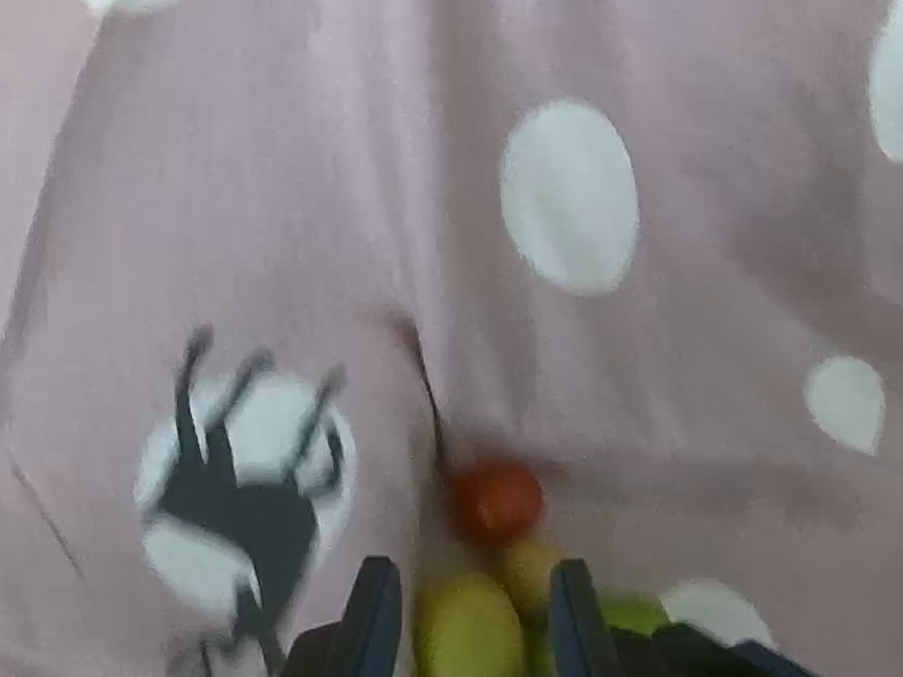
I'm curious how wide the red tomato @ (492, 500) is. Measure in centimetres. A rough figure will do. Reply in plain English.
The true width of the red tomato @ (492, 500) is 3 cm.

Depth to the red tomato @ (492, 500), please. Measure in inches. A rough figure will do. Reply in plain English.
The depth of the red tomato @ (492, 500) is 8 in.

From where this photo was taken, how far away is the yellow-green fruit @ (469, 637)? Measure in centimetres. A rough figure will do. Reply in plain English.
Relative to the camera, the yellow-green fruit @ (469, 637) sits at a depth of 16 cm.

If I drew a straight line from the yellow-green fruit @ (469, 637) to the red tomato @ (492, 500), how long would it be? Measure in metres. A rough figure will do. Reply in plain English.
The actual distance between the yellow-green fruit @ (469, 637) and the red tomato @ (492, 500) is close to 0.05 m.

